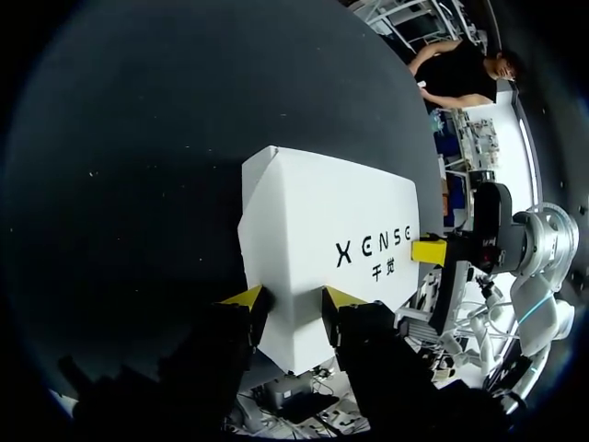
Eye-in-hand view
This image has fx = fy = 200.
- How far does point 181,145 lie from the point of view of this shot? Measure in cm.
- approximately 10.1 centimeters
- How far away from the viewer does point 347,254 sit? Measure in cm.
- approximately 12.3 centimeters
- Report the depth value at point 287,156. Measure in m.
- approximately 0.097 meters
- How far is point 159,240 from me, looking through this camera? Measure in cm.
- approximately 9.3 centimeters
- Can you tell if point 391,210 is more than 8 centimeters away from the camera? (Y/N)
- Y
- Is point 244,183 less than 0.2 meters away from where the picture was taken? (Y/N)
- Y
